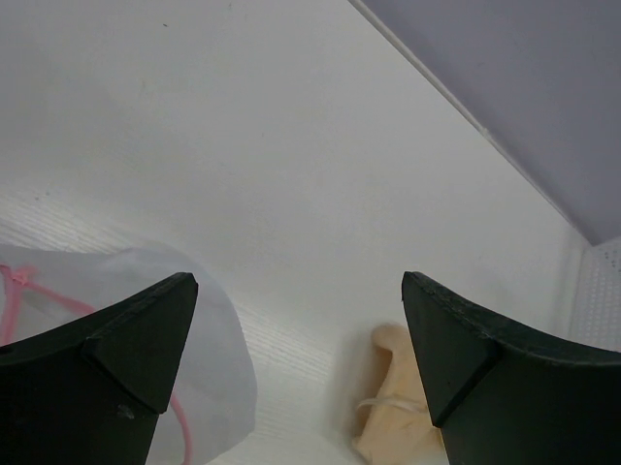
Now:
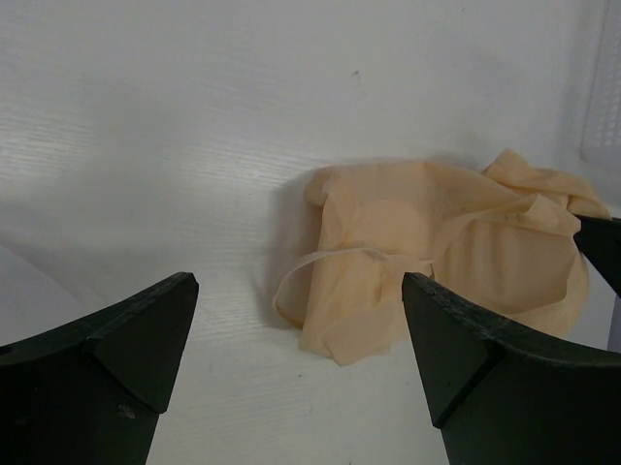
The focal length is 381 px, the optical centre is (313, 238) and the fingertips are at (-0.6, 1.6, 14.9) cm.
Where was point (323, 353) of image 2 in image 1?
[367, 457]
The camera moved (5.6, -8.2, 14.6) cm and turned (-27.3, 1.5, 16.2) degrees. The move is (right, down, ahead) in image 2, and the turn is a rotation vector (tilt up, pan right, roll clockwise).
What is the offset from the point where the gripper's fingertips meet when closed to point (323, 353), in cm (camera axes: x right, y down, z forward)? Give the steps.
Match in image 1: (367, 457)
Lens distortion: small
With the camera's turn undone = (367, 457) rotated by (27.3, -1.5, -16.2) degrees = (378, 238)
Parallax in y = 238 - 353 = -115 px
Pixels from centre = 238 - 238 = 0 px
Depth = (focal length * move down - pixels from centre * move ahead) / parallax = (381 * (-8.2) - 0 * 14.6) / (-115) = (-3124.2 - 0) / (-115) = -3124.2 / (-115) = 27.2 cm
Right of the camera = (x - centre x) * depth / focal length = (323 - 313) * 27.2 / 381 = 0.7 cm
Down from the camera = (y - centre y) * depth / focal length = (353 - 238) * 27.2 / 381 = 8.2 cm
Offset = (right, down, depth) - fingertips = (0.7, 8.2, 27.2) - (-0.6, 1.6, 14.9) = (1.3, 6.6, 12.3) cm
If I closed now, would that point be between the fingertips? no
